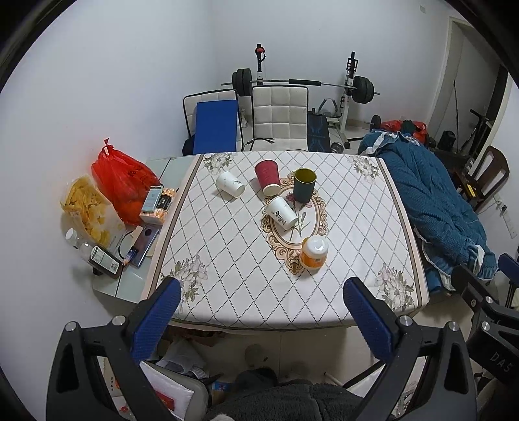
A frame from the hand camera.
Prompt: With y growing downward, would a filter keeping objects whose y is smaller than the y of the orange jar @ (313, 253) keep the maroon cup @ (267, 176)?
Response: yes

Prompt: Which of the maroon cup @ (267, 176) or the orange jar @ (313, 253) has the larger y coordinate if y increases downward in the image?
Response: the orange jar

